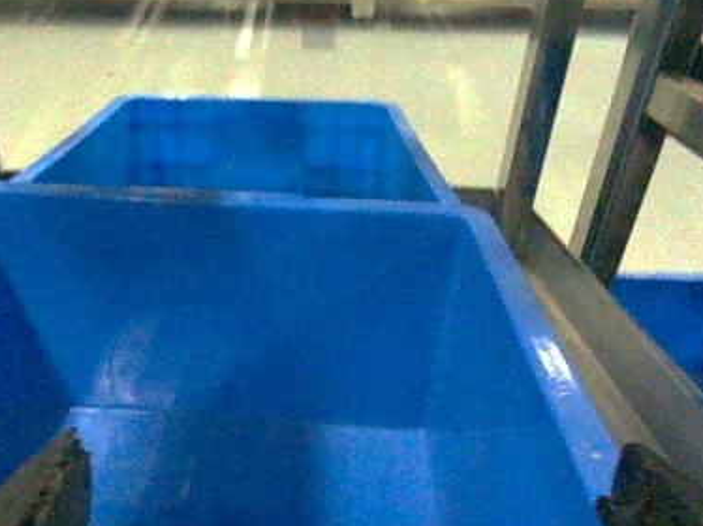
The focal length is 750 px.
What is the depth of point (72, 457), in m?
0.090
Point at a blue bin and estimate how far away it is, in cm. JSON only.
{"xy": [333, 151], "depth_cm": 89.7}
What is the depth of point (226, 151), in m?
0.901
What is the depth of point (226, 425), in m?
0.539
